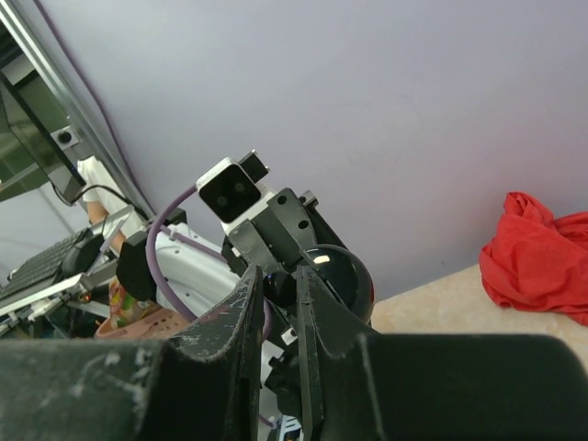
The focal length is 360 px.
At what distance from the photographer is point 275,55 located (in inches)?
24.93

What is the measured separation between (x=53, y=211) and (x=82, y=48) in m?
3.334

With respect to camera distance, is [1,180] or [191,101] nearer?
[191,101]

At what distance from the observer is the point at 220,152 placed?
0.712 metres

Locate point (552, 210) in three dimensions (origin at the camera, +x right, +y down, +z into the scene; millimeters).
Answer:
(485, -24, 667)

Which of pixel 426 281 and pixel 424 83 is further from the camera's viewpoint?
pixel 426 281

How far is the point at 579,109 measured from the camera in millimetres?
605

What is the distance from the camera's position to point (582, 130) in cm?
61.5

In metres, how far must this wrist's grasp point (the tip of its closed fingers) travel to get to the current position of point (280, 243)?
0.105

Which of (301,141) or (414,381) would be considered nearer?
(414,381)

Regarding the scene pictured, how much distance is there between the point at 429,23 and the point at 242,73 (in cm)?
32.8

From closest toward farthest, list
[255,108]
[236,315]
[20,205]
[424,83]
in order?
[236,315]
[424,83]
[255,108]
[20,205]

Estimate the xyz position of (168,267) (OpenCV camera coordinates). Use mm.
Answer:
(-161, 57, 462)

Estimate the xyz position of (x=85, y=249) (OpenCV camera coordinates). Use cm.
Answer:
(-37.4, 4.7, 64.3)

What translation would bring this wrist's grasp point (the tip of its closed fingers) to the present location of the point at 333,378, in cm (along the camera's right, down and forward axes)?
(0.9, 0.0, -10.3)

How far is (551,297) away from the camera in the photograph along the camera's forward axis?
50.3 cm

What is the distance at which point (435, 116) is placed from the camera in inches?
25.04

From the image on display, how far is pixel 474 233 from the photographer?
2.305 feet

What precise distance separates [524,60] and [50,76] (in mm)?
847

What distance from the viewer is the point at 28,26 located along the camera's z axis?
659 mm

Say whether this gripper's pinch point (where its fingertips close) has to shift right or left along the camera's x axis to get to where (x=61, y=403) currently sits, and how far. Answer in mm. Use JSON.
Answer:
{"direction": "left", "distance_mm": 16}

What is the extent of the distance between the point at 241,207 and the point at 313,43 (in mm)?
439

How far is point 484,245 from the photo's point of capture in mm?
709

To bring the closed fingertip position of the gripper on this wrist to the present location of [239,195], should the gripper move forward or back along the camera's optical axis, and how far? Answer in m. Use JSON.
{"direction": "forward", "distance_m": 0.150}

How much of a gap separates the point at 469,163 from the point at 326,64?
1.039ft

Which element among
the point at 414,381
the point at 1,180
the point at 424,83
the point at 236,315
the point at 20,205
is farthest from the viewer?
the point at 20,205

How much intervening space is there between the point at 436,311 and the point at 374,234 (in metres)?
0.190
